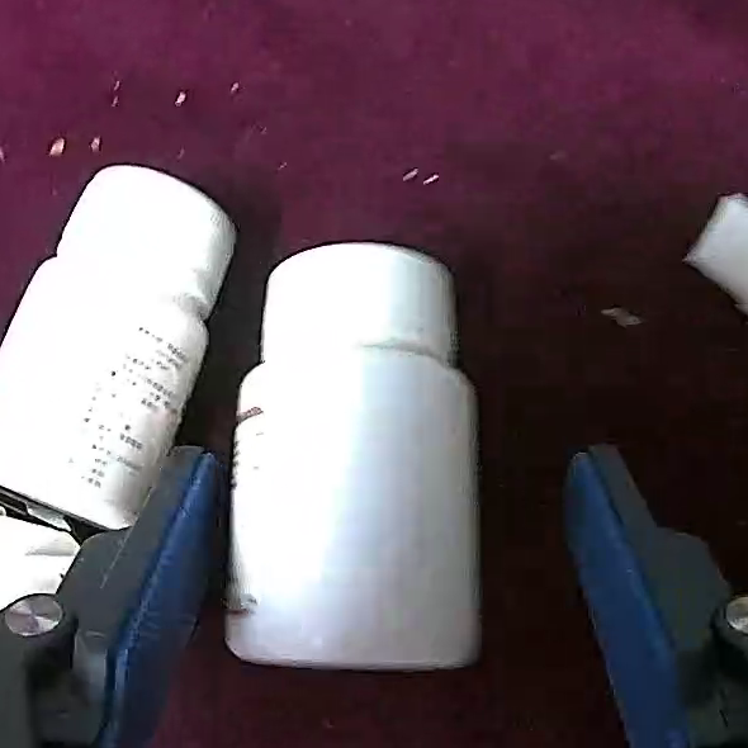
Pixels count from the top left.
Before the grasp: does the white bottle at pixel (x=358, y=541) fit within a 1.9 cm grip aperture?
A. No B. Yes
A. No

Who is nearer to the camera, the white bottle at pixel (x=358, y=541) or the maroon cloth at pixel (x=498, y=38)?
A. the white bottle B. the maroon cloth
A. the white bottle

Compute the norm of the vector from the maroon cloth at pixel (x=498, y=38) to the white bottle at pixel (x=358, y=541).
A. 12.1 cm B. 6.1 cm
A. 12.1 cm

